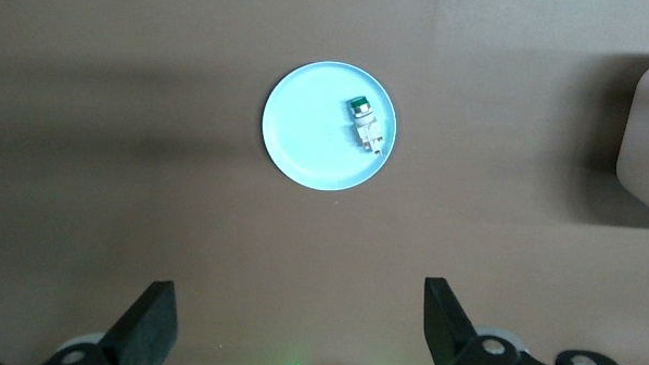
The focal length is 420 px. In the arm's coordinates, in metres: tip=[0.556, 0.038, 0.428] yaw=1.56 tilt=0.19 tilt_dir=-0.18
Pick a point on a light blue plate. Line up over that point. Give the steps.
Light blue plate: pixel (309, 133)
Where the gripper would land: (331, 88)
Error right in the image ≈ -0.031 m
Error up in the image ≈ -0.063 m
Image right, in the arm's axes = (cos(yaw), sin(yaw)) = (cos(1.56), sin(1.56)) = (0.011, 1.000)
Image up, in the arm's axes = (-sin(yaw), cos(yaw)) = (-1.000, 0.011)
Move = error right × image right + error up × image up = -0.031 × (0.011, 1.000) + (-0.063) × (-1.000, 0.011) = (0.063, -0.032) m
Goal = tip + move = (0.556, 0.038) + (0.063, -0.032) = (0.619, 0.006) m
Length of the move = √(0.063² + (-0.032)²) = 0.071 m
Lined up before the move (within 0.02 m)? 0.071 ≥ 0.02, so no
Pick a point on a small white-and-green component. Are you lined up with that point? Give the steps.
Small white-and-green component: pixel (367, 125)
Where the gripper would land: (331, 88)
Error right in the image ≈ 0.047 m
Error up in the image ≈ -0.045 m
Image right, in the arm's axes = (cos(yaw), sin(yaw)) = (cos(1.56), sin(1.56)) = (0.011, 1.000)
Image up, in the arm's axes = (-sin(yaw), cos(yaw)) = (-1.000, 0.011)
Move = error right × image right + error up × image up = 0.047 × (0.011, 1.000) + (-0.045) × (-1.000, 0.011) = (0.046, 0.047) m
Goal = tip + move = (0.556, 0.038) + (0.046, 0.047) = (0.602, 0.085) m
Length of the move = √(0.046² + 0.047²) = 0.066 m
Lined up (within 0.02 m)? 0.066 ≥ 0.02, so no
